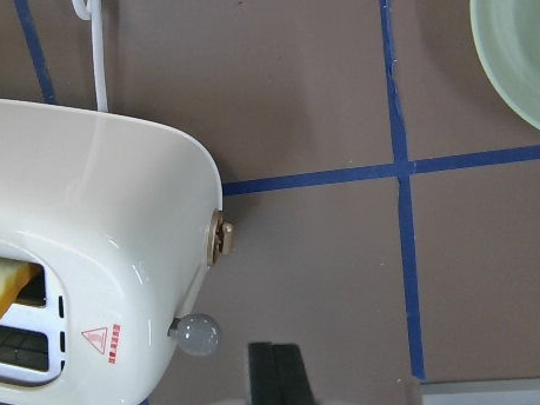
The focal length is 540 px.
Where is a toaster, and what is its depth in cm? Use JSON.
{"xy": [52, 204], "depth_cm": 26.7}
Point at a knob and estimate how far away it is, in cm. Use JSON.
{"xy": [200, 332], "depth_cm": 28.0}
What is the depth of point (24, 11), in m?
0.381
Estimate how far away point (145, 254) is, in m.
0.271
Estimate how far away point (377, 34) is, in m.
0.349
